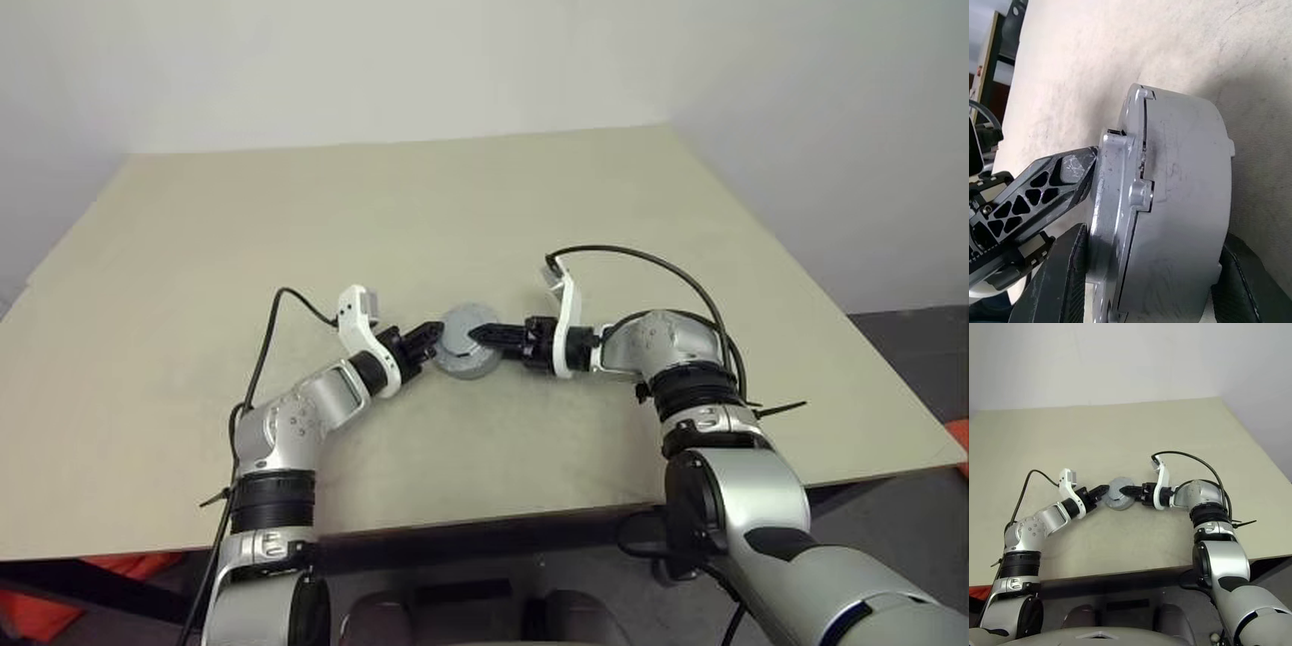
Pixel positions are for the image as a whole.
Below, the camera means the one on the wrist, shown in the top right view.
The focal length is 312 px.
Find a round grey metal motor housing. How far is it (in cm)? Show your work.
Location: (1179, 228)
Edges: (1095, 210), (1229, 219)
Apparent size = √((1229 - 1095)² + (219 - 210)²) = 134 px
Actual size ≈ 3.4 cm
Depth = focal length × actual size / apparent size = 312 × 3.4 / 134 = 7.9 cm
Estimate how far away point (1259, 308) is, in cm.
6.4
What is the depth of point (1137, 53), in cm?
19.6
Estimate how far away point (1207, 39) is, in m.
0.141
